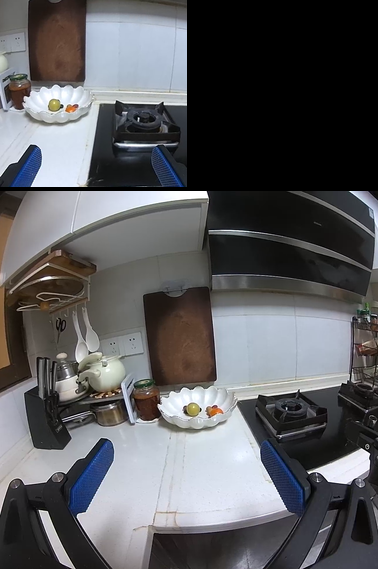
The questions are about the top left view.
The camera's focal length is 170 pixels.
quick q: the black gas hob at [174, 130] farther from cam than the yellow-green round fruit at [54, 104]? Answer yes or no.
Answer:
No.
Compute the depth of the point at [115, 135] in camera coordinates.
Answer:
About 0.450 meters.
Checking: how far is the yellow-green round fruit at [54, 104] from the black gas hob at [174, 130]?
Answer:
About 0.449 meters.
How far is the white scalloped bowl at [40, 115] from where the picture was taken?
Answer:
About 0.531 meters.
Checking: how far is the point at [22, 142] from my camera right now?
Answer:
About 0.471 meters.
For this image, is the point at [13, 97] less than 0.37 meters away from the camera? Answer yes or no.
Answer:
No.
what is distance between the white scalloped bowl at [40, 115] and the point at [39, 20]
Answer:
About 0.429 meters.
